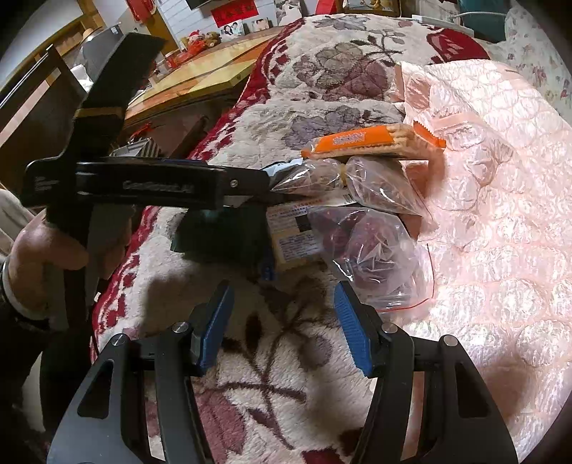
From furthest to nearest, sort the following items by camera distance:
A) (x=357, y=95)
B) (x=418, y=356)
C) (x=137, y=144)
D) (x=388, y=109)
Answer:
(x=137, y=144) > (x=357, y=95) > (x=388, y=109) > (x=418, y=356)

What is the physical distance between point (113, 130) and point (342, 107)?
0.282m

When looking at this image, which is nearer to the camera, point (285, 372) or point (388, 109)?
point (285, 372)

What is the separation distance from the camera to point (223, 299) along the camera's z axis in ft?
0.320

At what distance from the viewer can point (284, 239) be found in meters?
0.159

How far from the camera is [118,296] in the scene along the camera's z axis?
21.7cm

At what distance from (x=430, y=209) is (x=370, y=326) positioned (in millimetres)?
110

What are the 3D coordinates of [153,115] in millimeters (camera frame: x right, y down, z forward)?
(-493, -449, 638)

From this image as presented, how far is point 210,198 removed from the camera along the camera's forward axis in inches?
3.91

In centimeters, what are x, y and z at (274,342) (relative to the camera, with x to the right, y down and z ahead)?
(-0.7, 8.2, 15.1)

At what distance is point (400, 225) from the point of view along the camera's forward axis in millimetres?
118

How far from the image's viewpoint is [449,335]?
2.48 inches

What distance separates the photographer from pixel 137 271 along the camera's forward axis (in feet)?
0.732

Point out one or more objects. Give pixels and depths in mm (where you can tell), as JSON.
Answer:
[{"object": "green packet", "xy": [222, 232], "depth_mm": 177}, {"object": "pink quilted cover", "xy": [501, 200]}, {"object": "wooden table", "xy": [200, 75], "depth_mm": 581}, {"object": "yellow-labelled packet", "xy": [293, 239], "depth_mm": 158}]

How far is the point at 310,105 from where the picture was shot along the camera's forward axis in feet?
0.935

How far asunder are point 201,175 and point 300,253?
86 mm

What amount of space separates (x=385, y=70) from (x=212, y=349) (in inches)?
16.01
